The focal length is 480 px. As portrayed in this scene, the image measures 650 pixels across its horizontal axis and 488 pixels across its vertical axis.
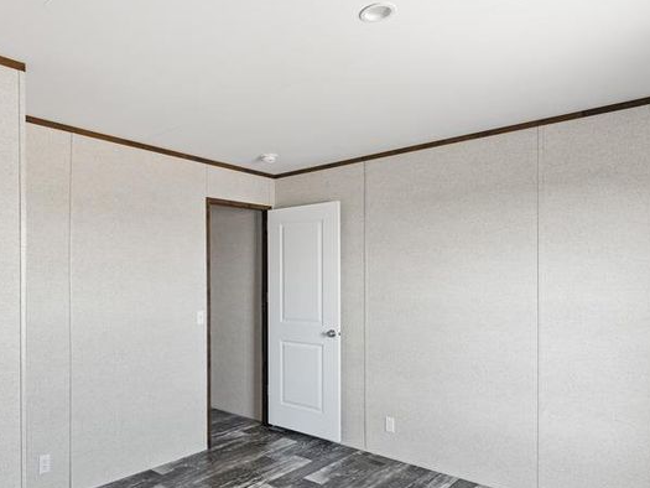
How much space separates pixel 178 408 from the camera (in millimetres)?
3654

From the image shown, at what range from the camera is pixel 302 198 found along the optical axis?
4.61m

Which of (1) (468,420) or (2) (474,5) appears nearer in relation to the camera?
(2) (474,5)

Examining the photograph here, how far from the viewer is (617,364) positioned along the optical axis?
3.16 metres

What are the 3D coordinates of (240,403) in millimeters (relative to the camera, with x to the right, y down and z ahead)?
(-910, 1694, 4945)

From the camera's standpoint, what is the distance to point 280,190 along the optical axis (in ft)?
15.8

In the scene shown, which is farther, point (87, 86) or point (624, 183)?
point (624, 183)

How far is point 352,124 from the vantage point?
3.37m

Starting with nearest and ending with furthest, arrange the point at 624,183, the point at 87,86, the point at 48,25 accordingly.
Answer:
the point at 48,25 < the point at 87,86 < the point at 624,183

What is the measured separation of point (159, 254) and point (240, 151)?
1049 mm

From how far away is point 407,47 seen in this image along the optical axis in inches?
90.8

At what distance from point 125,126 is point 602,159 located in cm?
296

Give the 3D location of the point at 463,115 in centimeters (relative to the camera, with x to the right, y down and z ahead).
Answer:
(82, -78, 333)

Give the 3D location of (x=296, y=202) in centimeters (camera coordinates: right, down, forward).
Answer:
(-31, -38, 466)

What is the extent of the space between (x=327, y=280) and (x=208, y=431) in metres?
1.66

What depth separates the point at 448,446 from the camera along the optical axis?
367 centimetres

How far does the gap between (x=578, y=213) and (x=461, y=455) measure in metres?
1.81

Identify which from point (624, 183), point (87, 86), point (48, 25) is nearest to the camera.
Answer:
point (48, 25)

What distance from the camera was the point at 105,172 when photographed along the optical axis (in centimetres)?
327

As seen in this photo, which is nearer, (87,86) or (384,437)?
(87,86)

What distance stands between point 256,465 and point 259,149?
247cm

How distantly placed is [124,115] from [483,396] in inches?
121

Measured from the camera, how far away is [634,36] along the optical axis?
239 centimetres
